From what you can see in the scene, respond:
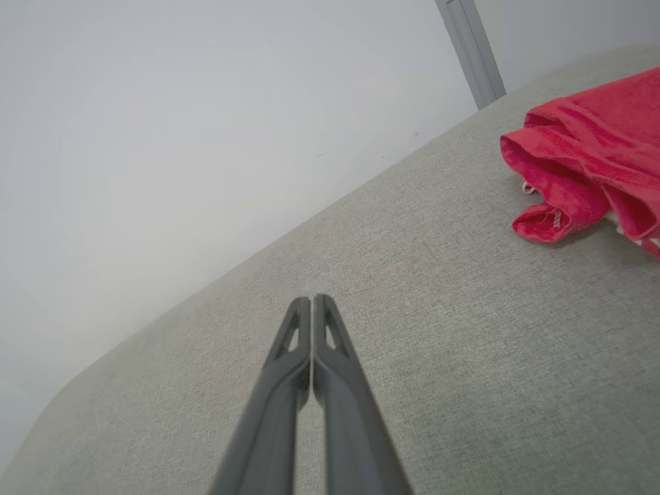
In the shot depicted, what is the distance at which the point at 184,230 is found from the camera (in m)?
0.536

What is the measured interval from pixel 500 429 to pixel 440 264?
0.111 metres

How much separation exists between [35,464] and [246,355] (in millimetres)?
437

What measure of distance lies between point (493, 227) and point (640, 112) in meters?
0.100

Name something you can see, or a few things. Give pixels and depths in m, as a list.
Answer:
- garment [643,137]: 0.186 m

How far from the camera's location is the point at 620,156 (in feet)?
0.591

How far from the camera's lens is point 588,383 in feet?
0.517

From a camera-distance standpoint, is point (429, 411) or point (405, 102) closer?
point (429, 411)

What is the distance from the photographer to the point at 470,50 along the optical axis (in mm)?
529

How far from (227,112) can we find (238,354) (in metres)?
0.349

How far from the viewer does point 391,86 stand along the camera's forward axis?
522 mm

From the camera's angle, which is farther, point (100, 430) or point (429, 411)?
point (100, 430)

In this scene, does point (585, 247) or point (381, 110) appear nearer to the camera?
point (585, 247)

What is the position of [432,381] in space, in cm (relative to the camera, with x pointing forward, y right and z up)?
(19.5, 5.8, -7.6)

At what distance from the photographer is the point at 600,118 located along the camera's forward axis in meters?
0.202

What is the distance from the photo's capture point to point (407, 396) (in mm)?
197

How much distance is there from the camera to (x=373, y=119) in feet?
1.744

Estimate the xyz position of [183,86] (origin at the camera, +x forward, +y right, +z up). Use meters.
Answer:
(0.454, -0.203, 0.224)
